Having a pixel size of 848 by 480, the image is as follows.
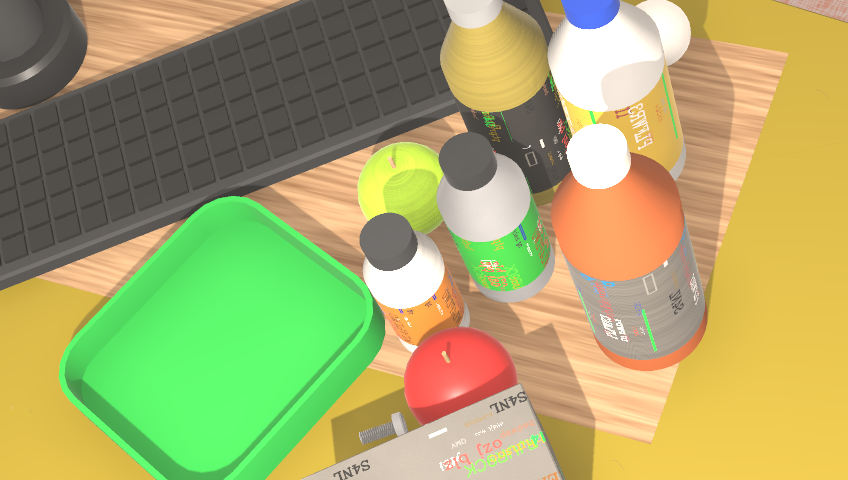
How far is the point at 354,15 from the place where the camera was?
113.6cm

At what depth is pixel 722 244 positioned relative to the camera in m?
1.001

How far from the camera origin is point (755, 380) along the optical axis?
954 millimetres

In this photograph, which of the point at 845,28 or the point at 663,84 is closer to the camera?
the point at 663,84

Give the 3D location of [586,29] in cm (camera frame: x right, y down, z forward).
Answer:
(8.7, -11.3, 91.1)

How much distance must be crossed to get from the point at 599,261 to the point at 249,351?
0.271m

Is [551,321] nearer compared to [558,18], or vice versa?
[551,321]

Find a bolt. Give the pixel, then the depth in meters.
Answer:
(385,429), 0.986 meters

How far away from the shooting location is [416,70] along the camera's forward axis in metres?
1.100

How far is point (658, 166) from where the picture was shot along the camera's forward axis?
34.62 inches

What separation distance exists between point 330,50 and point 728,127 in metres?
0.271

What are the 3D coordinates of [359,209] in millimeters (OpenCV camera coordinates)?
(-41, -19, 1079)

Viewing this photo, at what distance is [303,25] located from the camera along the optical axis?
1145mm

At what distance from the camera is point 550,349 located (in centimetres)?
99.6

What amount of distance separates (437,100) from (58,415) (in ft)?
1.018

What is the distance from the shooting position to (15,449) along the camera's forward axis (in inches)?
41.57

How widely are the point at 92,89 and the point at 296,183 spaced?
170mm

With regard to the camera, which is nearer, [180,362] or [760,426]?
[760,426]
